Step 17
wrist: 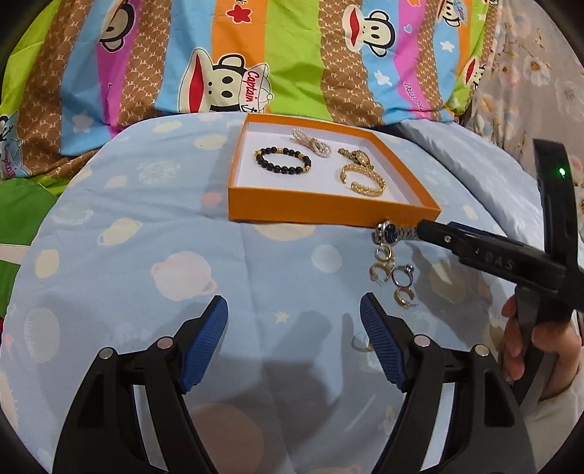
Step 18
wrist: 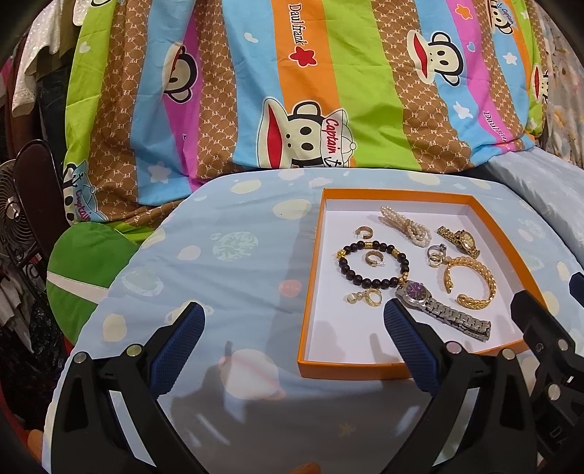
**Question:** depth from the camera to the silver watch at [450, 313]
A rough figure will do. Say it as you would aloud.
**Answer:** one hundred thirty-five millimetres

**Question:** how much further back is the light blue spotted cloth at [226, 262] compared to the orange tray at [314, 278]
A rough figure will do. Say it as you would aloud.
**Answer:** fifty-six millimetres

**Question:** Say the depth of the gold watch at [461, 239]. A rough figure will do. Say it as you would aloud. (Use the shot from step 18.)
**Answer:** one hundred ninety-one millimetres

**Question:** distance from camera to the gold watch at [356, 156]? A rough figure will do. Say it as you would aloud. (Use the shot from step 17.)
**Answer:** two hundred eighty-seven millimetres

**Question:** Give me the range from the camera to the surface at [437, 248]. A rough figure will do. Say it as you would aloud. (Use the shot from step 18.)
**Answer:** one hundred ninety-eight millimetres

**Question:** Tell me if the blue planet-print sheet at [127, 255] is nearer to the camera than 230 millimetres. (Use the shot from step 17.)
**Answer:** yes

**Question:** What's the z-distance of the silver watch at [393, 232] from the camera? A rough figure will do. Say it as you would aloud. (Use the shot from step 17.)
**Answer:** one hundred ninety-two millimetres

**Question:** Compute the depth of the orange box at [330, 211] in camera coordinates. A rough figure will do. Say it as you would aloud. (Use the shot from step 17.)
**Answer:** one hundred eighty-three millimetres

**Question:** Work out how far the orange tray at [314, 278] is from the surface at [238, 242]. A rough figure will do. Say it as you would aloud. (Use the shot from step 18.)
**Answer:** one hundred thirteen millimetres

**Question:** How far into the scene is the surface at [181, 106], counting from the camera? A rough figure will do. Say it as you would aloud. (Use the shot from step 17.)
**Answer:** three hundred eighty-four millimetres

